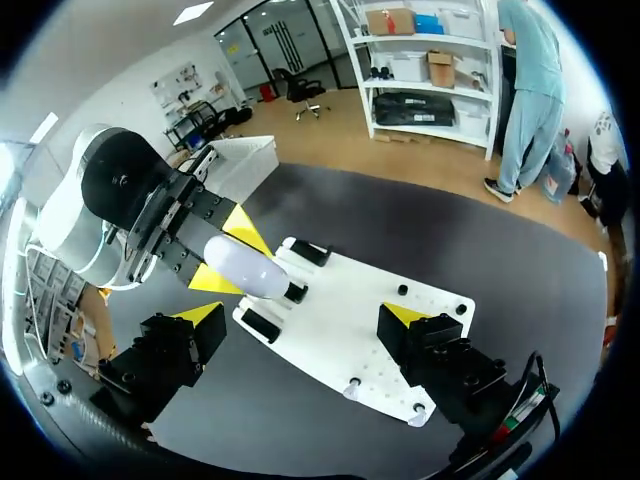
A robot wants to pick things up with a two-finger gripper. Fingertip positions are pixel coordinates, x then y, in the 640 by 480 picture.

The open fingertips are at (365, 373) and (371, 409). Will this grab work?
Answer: No

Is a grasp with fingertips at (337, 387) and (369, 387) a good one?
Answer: Yes

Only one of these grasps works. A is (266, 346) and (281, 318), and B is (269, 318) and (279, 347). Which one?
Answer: A

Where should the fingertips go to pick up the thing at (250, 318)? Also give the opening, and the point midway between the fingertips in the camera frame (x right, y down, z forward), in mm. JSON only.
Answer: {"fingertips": [[259, 341], [276, 315]], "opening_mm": 43, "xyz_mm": [-52, 124, 252]}

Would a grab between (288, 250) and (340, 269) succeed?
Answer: Yes

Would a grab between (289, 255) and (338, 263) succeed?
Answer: Yes

